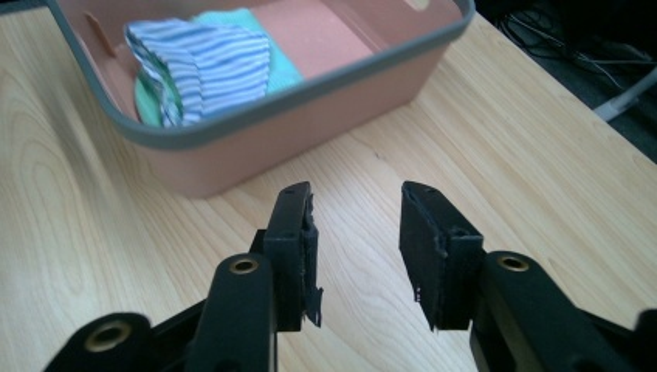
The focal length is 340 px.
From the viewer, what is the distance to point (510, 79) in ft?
1.183

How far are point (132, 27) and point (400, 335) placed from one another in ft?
0.981

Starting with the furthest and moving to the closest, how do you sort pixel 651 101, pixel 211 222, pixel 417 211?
pixel 651 101, pixel 211 222, pixel 417 211

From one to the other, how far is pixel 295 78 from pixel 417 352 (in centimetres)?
22.6

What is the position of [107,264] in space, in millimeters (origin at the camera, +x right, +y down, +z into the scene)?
(-141, 50, 214)

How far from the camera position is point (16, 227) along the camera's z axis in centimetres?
21.8

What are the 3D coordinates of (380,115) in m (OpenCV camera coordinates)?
(0.048, -0.064, 0.308)

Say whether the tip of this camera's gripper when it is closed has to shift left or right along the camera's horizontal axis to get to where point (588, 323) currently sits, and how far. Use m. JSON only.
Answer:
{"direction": "right", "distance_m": 0.032}

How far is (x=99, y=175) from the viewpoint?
0.797ft

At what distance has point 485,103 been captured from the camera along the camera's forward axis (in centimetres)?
33.7

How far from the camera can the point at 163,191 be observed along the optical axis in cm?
24.4

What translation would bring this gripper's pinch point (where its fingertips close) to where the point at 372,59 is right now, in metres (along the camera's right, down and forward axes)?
(0.019, -0.085, 0.098)

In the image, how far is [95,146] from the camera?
0.253 metres

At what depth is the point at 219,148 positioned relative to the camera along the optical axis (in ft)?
0.649

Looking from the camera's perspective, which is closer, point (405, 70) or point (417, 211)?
point (417, 211)

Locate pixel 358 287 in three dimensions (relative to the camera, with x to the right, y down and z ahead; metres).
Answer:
(0.021, 0.069, 0.229)

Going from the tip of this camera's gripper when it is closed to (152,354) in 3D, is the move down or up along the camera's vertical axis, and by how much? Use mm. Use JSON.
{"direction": "down", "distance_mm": 22}

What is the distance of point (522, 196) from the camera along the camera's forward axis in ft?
0.946

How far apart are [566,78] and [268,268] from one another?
5.946 feet

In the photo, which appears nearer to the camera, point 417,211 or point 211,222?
point 417,211

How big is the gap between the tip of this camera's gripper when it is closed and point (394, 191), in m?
0.165

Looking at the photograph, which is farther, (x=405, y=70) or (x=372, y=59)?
(x=405, y=70)

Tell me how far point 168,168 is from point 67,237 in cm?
8.8

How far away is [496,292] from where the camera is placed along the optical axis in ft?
0.204

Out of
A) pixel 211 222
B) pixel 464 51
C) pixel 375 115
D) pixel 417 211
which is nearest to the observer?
pixel 417 211

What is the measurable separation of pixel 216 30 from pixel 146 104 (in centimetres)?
8.3

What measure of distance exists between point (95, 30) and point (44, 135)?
93 millimetres
